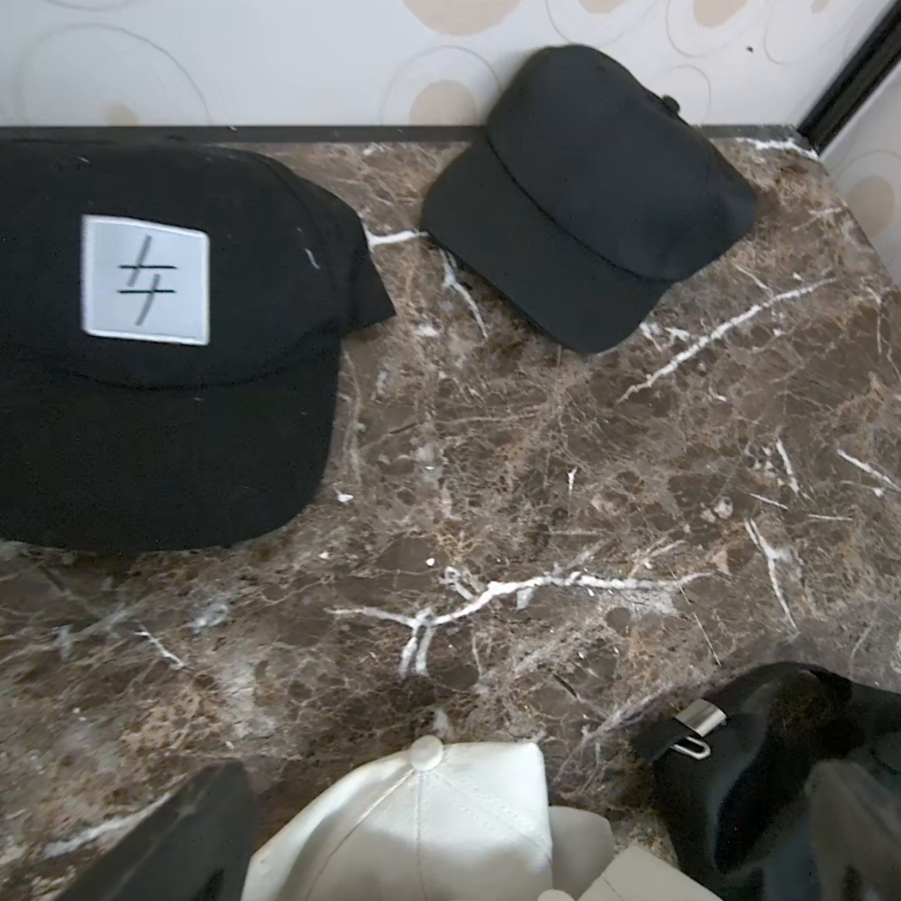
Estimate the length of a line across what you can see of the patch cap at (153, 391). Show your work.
True span ≈ 17.8 cm
Edge pixels: (153, 144), (153, 550)
Span in pixels = 550 − 144 = 406 px
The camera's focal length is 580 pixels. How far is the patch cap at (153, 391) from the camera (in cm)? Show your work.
Distance from the camera = focal length × true span / span in pixels = 580 × 17.8 / 406 = 25.4 cm
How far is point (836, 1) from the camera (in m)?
0.514
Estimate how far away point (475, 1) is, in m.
0.406
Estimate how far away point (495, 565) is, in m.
0.324
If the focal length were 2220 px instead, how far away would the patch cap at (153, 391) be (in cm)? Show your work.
Distance from the camera = focal length × true span / span in pixels = 2220 × 17.8 / 406 = 97.3 cm
